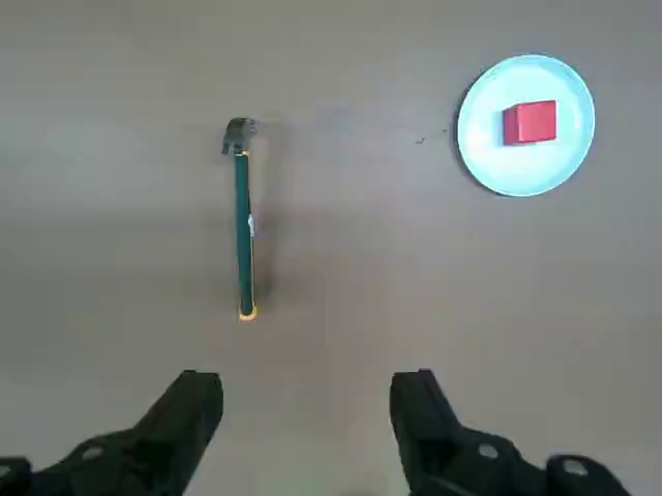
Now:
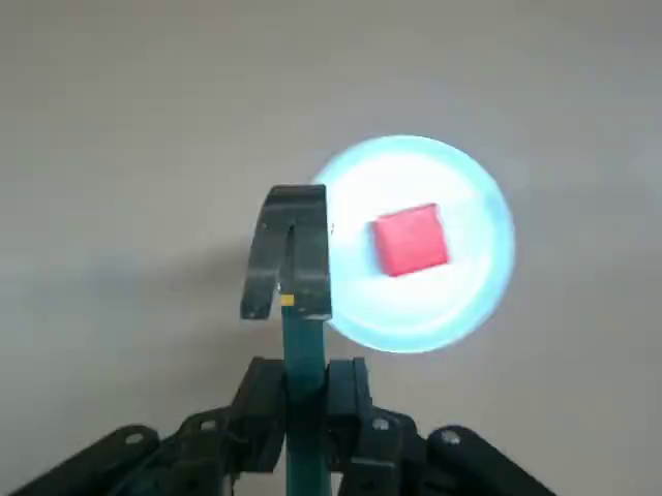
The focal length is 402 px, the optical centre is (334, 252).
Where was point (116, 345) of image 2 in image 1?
[339, 166]
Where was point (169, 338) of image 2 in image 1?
[370, 167]
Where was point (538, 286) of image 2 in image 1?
[603, 174]
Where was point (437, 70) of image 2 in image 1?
[573, 17]
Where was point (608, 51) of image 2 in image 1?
out of view
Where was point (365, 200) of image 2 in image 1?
[507, 100]
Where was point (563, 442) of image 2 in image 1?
[594, 275]
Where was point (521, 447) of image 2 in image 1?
[568, 273]
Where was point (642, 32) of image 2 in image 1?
out of view
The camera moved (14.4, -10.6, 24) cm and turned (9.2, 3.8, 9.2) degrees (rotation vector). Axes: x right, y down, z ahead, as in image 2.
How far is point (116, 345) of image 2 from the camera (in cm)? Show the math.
Same point in image 1: (339, 166)
Lens distortion: small
Without the rotation = (339, 166) rotated by (-9.2, -3.8, -9.2) degrees = (304, 234)
Shift in x = 304 − 116 = 188 px
Pixels from centre = 304 − 334 = -30 px
Depth = (focal length × move right − pixels from centre × move ahead) / shift = (402 × 14.4 − (-30) × 24) / 188 = (5788.8 − (-720)) / 188 = 6508.8 / 188 = 34.6 cm
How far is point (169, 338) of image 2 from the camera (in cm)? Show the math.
Same point in image 1: (370, 167)
Lens distortion: small
Without the rotation = (370, 167) rotated by (-9.2, -3.8, -9.2) degrees = (334, 230)
Shift in x = 334 − 169 = 165 px
Pixels from centre = 334 − 334 = 0 px
Depth = (focal length × move right − pixels from centre × move ahead) / shift = (402 × 14.4 − 0 × 24) / 165 = (5788.8 − 0) / 165 = 5788.8 / 165 = 35.1 cm
